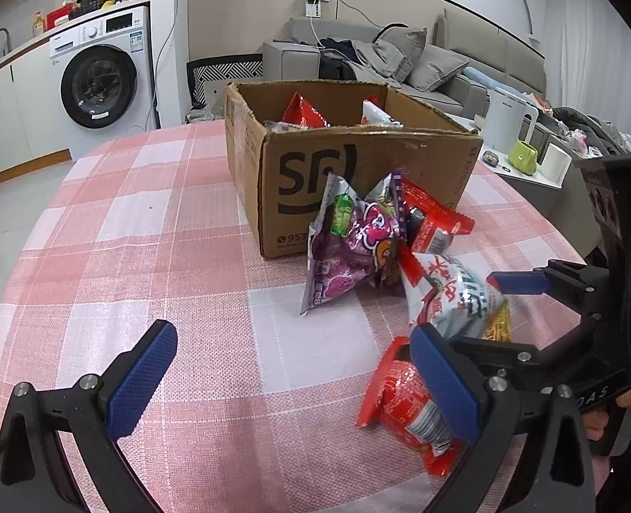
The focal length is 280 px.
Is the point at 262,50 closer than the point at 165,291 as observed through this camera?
No

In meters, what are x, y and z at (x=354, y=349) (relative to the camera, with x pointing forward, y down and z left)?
(0.222, 0.077, -0.033)

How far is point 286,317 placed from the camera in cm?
24.0

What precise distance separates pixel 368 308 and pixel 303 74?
1.773 m

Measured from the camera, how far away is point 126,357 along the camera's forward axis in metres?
0.074

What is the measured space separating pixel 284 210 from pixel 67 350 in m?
0.252

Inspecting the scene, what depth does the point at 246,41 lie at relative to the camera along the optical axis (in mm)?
1828

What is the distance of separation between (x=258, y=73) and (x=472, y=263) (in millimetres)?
2512

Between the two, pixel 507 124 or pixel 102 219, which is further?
pixel 507 124

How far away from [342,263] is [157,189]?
1.012 feet

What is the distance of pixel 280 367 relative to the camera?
0.205 meters

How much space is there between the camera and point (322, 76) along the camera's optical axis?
5.208 feet

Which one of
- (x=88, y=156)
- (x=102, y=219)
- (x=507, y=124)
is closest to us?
(x=102, y=219)

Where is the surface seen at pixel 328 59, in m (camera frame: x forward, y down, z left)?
(1.507, -1.288, -0.109)

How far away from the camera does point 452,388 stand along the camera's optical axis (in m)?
0.073

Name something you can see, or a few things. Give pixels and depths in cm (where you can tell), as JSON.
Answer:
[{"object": "pink checked tablecloth", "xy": [156, 239], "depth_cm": 29.0}, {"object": "kettle", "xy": [508, 123], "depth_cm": 96.0}, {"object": "purple pack", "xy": [347, 248]}, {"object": "white noodle-snack bag", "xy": [451, 293]}, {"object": "flat red pack", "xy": [406, 407]}, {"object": "washing machine", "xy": [101, 76], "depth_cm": 118.5}]

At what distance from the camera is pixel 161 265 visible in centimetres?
26.3

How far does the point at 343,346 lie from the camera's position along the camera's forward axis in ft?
0.735
